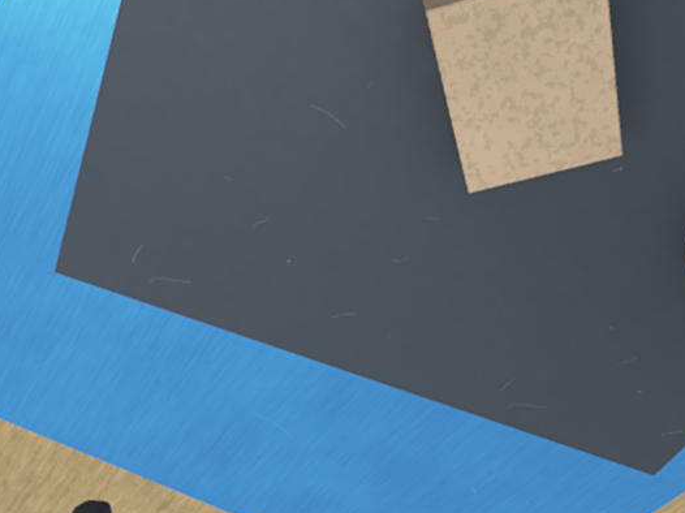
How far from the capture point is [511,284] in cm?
37.0

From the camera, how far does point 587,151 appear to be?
292 mm

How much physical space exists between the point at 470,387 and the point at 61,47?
0.943ft

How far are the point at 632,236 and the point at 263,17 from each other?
0.700 feet

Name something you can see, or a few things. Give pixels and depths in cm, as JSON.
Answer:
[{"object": "box", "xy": [528, 68], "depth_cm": 27.2}]

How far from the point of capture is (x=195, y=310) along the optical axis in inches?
15.26

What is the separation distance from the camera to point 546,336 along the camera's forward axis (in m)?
0.389

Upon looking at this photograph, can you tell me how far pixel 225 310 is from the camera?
387 millimetres

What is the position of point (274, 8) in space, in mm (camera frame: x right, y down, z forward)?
(-29, -107, 293)

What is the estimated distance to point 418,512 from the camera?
0.486 m

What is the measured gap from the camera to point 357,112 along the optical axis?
318 millimetres

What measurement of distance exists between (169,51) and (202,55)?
14mm

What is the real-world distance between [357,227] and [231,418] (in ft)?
0.545

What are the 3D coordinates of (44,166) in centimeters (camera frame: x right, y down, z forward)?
(-14.7, -4.5, 34.1)

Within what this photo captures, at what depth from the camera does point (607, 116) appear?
282 millimetres
